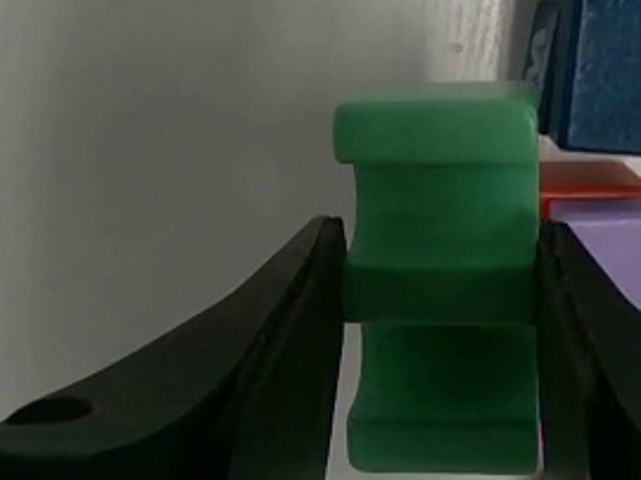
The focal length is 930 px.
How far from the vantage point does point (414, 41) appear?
0.748 feet

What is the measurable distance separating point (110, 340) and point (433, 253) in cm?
13.4

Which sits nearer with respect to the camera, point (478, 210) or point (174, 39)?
point (478, 210)

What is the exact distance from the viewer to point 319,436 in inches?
5.06

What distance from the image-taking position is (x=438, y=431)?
150 mm

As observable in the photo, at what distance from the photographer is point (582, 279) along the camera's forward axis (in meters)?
0.114

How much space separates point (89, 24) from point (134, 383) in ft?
0.532

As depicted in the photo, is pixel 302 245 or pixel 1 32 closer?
pixel 302 245

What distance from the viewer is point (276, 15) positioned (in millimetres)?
228

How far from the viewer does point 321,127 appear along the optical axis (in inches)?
9.29

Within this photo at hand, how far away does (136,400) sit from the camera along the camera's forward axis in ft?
0.273

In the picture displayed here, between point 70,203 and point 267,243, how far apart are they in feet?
0.162

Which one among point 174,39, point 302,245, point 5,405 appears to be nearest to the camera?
point 302,245

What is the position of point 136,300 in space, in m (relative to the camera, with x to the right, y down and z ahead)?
(-0.046, 0.015, 0.252)

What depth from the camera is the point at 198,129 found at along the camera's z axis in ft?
0.781

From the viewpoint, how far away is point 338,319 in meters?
0.141

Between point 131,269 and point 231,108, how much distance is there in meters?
0.049

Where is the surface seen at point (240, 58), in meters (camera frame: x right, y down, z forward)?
(-0.019, -0.045, 0.232)

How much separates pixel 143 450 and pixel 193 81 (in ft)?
0.584

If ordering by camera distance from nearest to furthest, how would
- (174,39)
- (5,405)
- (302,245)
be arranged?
(302,245) < (174,39) < (5,405)

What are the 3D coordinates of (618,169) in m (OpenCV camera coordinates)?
(0.074, -0.017, 0.225)

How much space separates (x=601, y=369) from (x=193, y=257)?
0.564 feet
